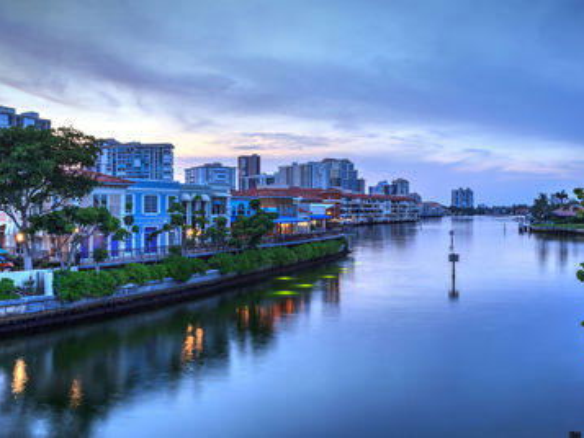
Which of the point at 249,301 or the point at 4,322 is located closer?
the point at 4,322

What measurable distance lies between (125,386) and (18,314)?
29.5ft

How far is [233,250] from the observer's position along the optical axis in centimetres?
4876

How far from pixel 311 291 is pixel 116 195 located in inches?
621

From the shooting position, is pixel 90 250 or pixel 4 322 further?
pixel 90 250

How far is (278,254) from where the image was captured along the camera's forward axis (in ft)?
178

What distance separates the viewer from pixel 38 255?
120 ft

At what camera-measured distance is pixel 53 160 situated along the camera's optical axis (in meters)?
32.4

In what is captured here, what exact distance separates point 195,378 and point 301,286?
2531cm

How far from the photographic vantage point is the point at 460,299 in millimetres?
42521

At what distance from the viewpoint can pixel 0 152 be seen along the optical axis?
32.8 m

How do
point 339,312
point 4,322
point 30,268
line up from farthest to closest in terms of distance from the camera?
point 339,312 > point 30,268 > point 4,322

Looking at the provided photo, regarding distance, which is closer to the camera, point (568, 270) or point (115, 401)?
point (115, 401)

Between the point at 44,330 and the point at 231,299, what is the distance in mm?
14515

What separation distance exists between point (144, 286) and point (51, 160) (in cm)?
913

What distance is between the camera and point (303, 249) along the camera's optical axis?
6072 cm

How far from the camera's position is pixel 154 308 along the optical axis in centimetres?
3421

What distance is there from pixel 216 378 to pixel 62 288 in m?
10.9

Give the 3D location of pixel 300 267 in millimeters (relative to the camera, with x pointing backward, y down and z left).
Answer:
(-58988, 4714, -709)

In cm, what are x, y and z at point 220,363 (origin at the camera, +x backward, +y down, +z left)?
(-2407, 586, 293)

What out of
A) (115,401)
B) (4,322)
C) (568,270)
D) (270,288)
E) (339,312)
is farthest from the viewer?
(568,270)

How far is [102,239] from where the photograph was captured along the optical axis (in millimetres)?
40253

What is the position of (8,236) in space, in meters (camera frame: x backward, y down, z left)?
(-41.16, 1.24, 20.30)
